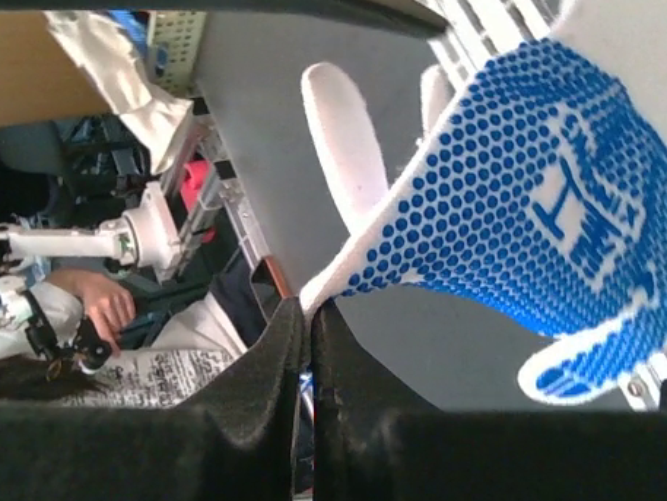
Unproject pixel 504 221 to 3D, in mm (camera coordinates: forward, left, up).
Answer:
(151, -45, 8)

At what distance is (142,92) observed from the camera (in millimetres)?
774

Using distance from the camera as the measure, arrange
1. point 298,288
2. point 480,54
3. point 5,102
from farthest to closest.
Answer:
1. point 5,102
2. point 298,288
3. point 480,54

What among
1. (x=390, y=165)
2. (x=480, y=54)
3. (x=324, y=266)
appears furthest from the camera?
(x=324, y=266)

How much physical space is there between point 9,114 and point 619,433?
1448mm

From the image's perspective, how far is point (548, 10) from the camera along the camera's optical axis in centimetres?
37.0

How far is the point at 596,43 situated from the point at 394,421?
0.575 feet

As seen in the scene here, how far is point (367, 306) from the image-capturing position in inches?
24.76

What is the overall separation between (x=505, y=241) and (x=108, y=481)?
0.446 ft

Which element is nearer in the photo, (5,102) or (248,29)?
(248,29)

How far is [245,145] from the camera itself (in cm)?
78.5

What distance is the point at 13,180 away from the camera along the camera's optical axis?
95.50 inches

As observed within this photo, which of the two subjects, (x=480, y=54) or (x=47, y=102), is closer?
(x=480, y=54)

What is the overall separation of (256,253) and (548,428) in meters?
0.804

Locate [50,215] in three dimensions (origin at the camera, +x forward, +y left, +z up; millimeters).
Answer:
(2626, 1322, 163)

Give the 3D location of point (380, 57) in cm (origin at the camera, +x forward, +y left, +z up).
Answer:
(51.2, -4.2, 17.4)

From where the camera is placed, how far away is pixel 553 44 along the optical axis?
0.170m

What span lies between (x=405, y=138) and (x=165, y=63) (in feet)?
1.522

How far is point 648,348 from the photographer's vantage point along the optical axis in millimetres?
177

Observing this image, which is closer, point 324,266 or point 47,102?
point 324,266

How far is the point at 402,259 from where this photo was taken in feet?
0.463

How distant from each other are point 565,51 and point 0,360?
0.954 metres

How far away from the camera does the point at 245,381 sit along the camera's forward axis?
8.6 cm
